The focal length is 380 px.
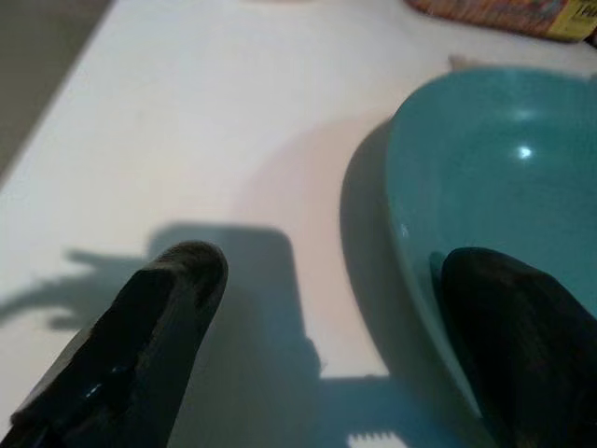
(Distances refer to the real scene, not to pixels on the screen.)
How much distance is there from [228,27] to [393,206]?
17.9 centimetres

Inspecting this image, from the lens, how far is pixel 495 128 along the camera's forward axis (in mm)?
162

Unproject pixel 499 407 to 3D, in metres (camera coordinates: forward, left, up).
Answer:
(0.075, -0.039, -0.036)

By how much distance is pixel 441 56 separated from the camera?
0.871 feet

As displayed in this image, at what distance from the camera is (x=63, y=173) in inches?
5.25

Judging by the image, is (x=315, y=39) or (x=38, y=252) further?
(x=315, y=39)

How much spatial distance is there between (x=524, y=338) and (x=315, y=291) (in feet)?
0.20

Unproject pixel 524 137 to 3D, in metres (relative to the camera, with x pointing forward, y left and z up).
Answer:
(0.166, -0.098, 0.038)

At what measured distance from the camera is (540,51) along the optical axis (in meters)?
0.31

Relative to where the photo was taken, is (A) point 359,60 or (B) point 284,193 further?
(A) point 359,60

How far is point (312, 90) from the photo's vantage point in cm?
19.8

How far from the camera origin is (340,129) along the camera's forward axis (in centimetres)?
17.6

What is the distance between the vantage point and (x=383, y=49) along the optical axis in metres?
0.25

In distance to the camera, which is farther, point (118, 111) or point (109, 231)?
point (118, 111)

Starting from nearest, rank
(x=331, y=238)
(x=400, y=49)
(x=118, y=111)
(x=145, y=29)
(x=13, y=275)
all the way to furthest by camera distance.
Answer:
(x=13, y=275) → (x=331, y=238) → (x=118, y=111) → (x=145, y=29) → (x=400, y=49)

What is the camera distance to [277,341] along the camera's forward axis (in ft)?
0.34

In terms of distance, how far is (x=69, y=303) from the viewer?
0.10m

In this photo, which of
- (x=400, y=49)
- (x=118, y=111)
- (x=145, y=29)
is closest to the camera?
(x=118, y=111)

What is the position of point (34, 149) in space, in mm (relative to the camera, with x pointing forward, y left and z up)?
(139, 100, 27)

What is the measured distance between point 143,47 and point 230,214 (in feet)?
0.40

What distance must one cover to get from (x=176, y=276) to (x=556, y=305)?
7.1 cm

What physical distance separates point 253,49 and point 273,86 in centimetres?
3.8

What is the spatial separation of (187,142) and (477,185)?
0.386 feet
